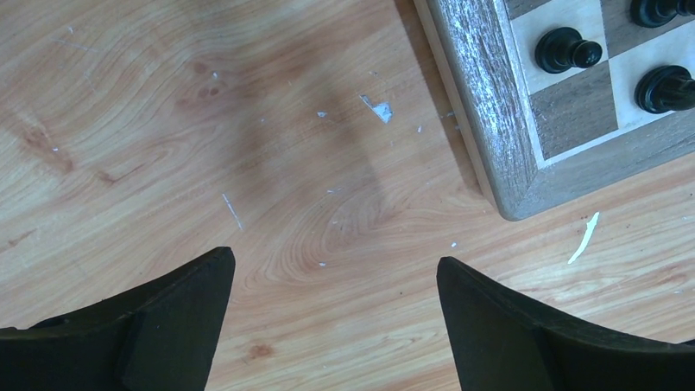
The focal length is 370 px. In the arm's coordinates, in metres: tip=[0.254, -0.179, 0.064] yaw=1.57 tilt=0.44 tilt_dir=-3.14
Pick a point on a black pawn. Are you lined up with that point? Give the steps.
Black pawn: pixel (564, 52)
Where the gripper would land: (336, 204)
Gap right in the image: about 0.079 m
Gap up in the image: about 0.077 m
Image right, in the arm's axes = (cos(yaw), sin(yaw)) = (cos(1.57), sin(1.57)) = (0.001, 1.000)
Image up, in the arm's axes = (-sin(yaw), cos(yaw)) = (-1.000, 0.001)
Move = gap right * image right + gap up * image up = 0.079 * (0.001, 1.000) + 0.077 * (-1.000, 0.001) = (-0.077, 0.079) m
Target = tip + move = (0.254, -0.179) + (-0.077, 0.079) = (0.177, -0.100) m
Length of the move = sqrt((-0.077)^2 + 0.079^2) = 0.110 m
Lined up (within 0.02 m)? 0.110 >= 0.02, so no
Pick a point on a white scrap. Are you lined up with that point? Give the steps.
White scrap: pixel (591, 224)
Where the gripper would land: (336, 204)
Gap right in the image: about 0.141 m
Gap up in the image: about -0.009 m
Image right, in the arm's axes = (cos(yaw), sin(yaw)) = (cos(1.57), sin(1.57)) = (0.001, 1.000)
Image up, in the arm's axes = (-sin(yaw), cos(yaw)) = (-1.000, 0.001)
Move = gap right * image right + gap up * image up = 0.141 * (0.001, 1.000) + (-0.009) * (-1.000, 0.001) = (0.009, 0.141) m
Target = tip + move = (0.254, -0.179) + (0.009, 0.141) = (0.263, -0.038) m
Length of the move = sqrt(0.009^2 + 0.141^2) = 0.141 m
Lined up (within 0.02 m)? 0.141 >= 0.02, so no
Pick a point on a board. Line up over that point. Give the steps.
Board: pixel (561, 136)
Where the gripper would land: (336, 204)
Gap right in the image: about 0.093 m
Gap up in the image: about 0.045 m
Image right, in the arm's axes = (cos(yaw), sin(yaw)) = (cos(1.57), sin(1.57)) = (0.001, 1.000)
Image up, in the arm's axes = (-sin(yaw), cos(yaw)) = (-1.000, 0.001)
Move = gap right * image right + gap up * image up = 0.093 * (0.001, 1.000) + 0.045 * (-1.000, 0.001) = (-0.045, 0.093) m
Target = tip + move = (0.254, -0.179) + (-0.045, 0.093) = (0.209, -0.086) m
Length of the move = sqrt((-0.045)^2 + 0.093^2) = 0.103 m
Lined up already (within 0.02 m)? 0.103 >= 0.02, so no
